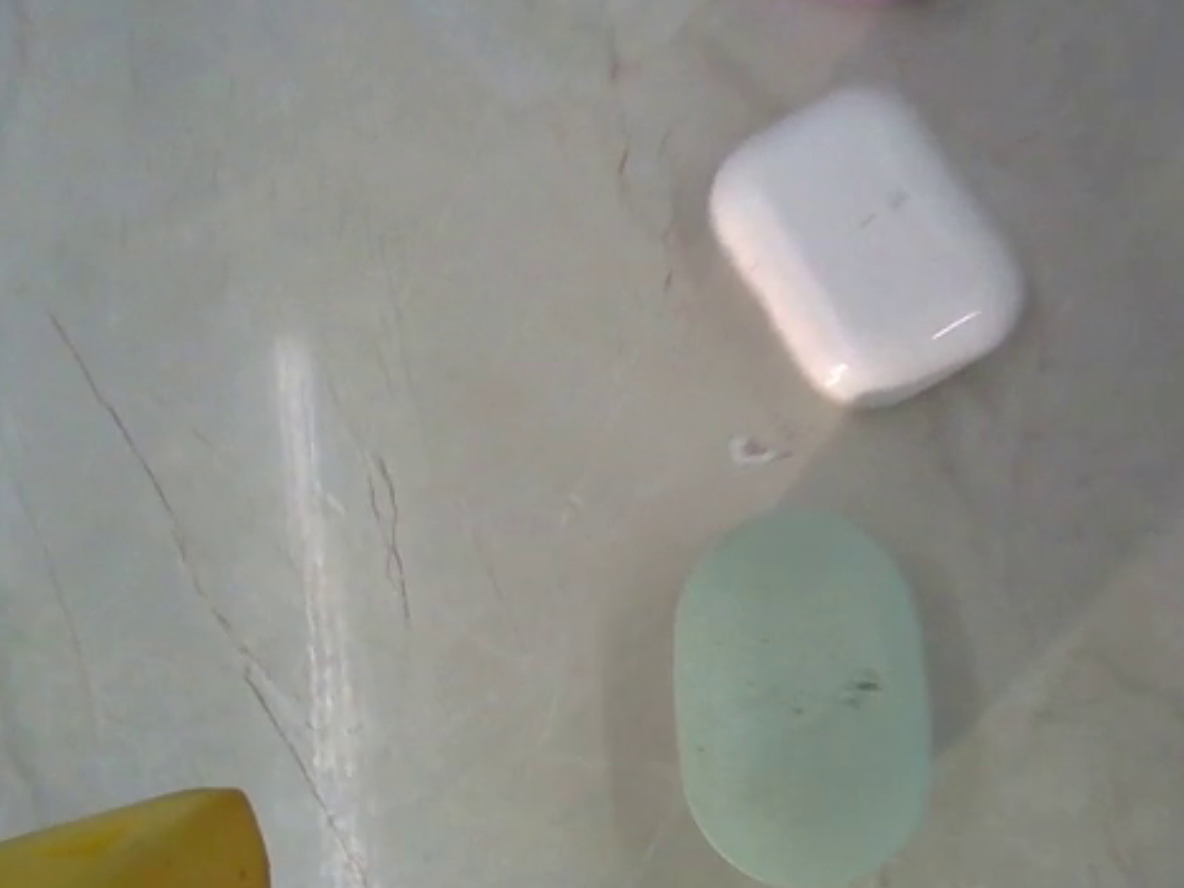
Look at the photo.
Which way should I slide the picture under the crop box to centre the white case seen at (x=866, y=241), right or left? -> left
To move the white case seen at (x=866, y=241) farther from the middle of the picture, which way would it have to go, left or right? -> right
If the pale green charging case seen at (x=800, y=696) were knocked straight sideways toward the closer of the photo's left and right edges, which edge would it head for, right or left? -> right
